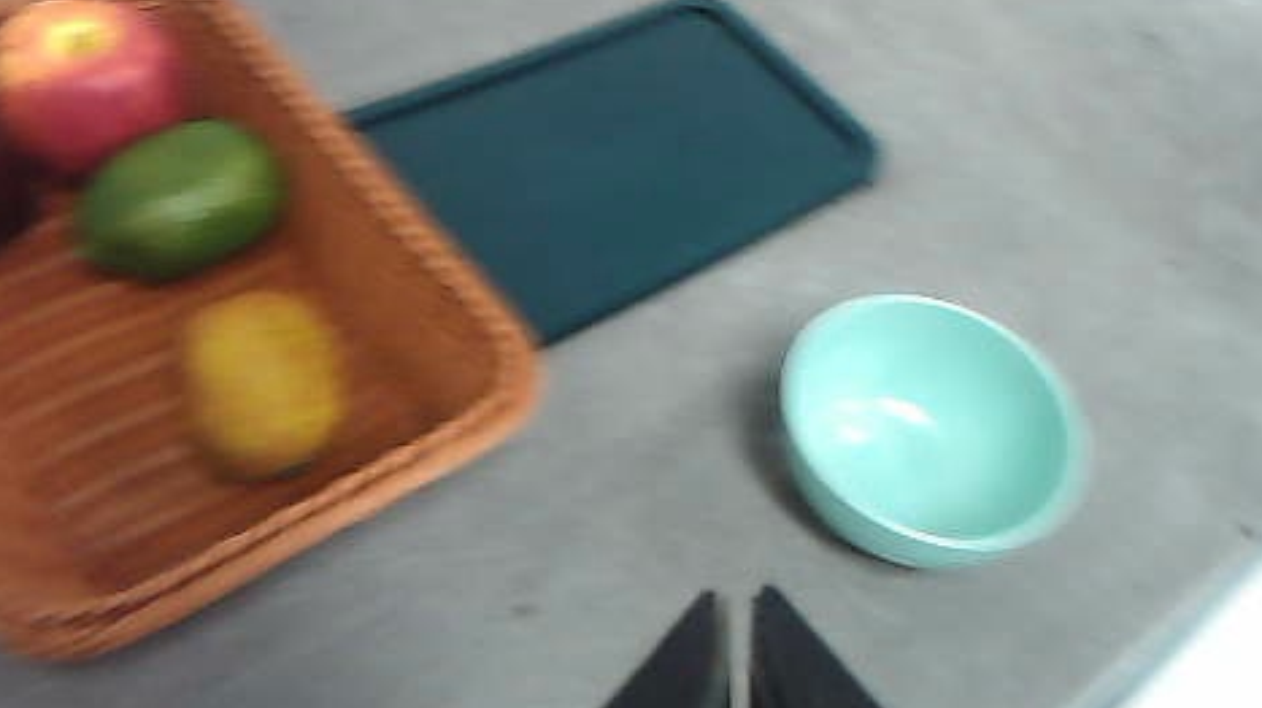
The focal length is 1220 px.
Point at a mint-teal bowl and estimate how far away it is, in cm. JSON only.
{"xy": [930, 431], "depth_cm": 52.8}
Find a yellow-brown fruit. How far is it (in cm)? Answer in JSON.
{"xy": [266, 379], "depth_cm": 43.5}
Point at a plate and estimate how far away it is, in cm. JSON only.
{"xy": [617, 160], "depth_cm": 61.3}
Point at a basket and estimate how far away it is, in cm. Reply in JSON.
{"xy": [20, 522], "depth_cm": 41.8}
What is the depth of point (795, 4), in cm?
72.9
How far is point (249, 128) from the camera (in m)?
0.531
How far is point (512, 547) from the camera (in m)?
0.474
